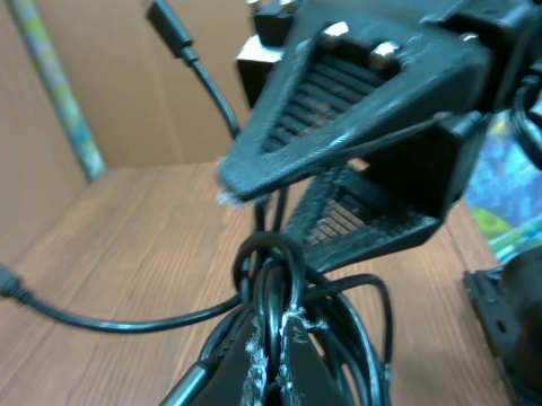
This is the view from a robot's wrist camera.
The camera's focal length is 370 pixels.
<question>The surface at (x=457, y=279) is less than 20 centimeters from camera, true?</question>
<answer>no</answer>
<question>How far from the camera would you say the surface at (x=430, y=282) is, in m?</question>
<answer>Estimated at 0.491 meters.</answer>
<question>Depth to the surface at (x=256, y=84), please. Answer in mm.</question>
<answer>Around 199 millimeters.</answer>
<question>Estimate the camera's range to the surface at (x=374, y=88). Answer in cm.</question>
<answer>Around 11.0 centimeters.</answer>
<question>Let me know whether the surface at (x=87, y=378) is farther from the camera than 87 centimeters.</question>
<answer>no</answer>
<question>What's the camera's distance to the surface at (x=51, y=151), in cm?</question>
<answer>It's about 77.7 centimeters away.</answer>
